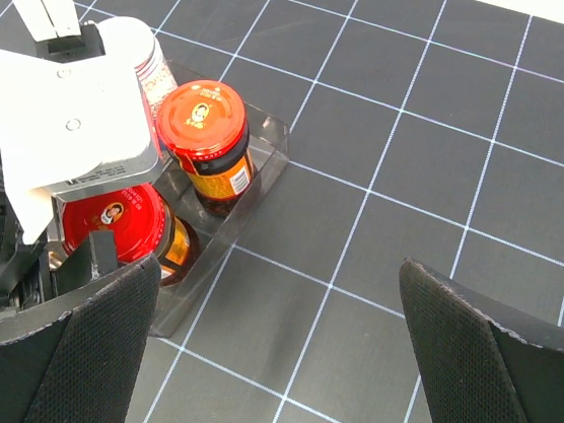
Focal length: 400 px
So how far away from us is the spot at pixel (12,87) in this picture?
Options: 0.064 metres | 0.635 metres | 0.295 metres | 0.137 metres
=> 0.137 metres
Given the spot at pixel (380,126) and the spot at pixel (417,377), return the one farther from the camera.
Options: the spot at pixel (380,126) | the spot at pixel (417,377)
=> the spot at pixel (380,126)
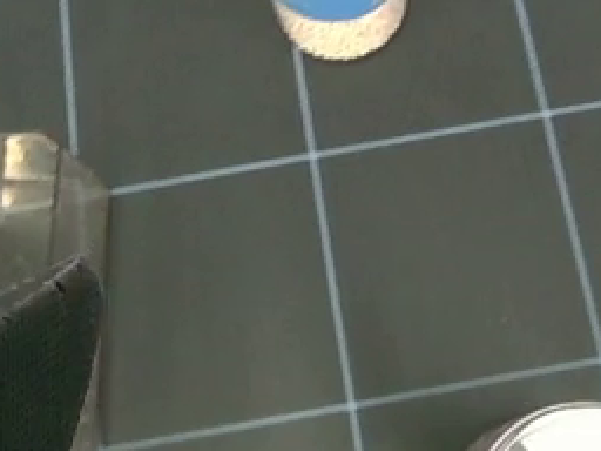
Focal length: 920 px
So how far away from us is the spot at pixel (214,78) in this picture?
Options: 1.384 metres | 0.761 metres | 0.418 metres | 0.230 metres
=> 0.418 metres
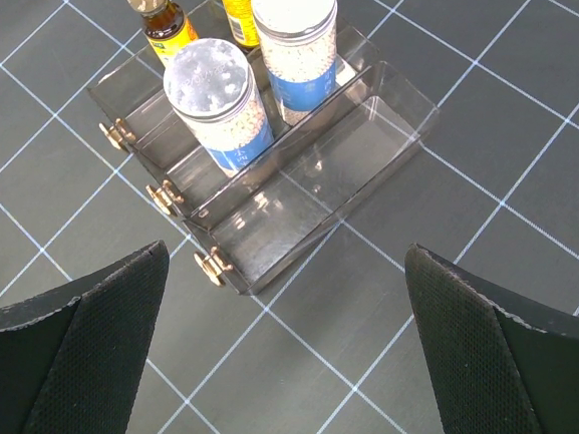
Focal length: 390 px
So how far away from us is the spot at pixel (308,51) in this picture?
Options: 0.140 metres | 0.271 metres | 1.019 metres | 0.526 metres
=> 0.271 metres
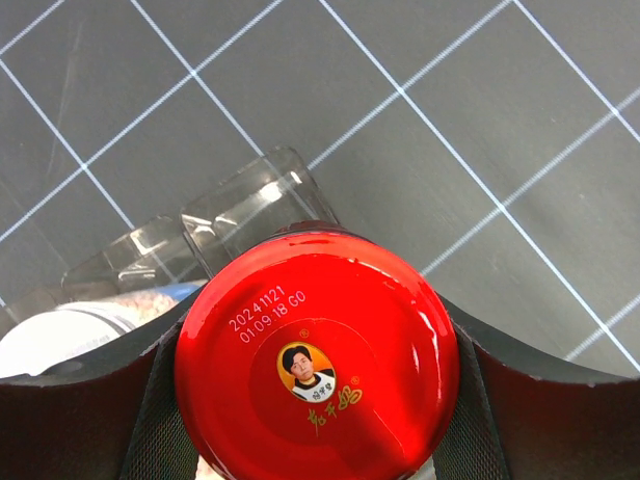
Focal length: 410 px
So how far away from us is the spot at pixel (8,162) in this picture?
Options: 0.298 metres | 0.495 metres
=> 0.298 metres
